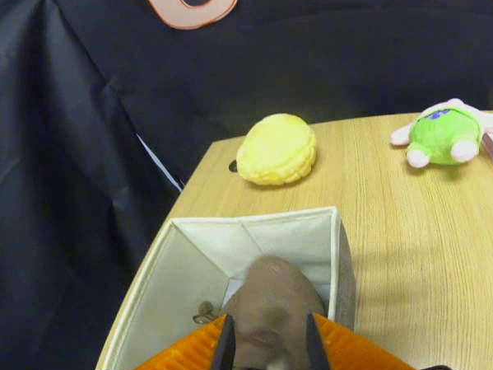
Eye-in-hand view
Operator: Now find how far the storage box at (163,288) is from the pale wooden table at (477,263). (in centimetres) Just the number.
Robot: 40.2
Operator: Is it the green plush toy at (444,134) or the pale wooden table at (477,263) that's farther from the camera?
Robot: green plush toy
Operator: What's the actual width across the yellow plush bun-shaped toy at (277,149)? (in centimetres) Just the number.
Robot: 14.8
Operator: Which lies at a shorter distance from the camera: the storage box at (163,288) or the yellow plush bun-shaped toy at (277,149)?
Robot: storage box
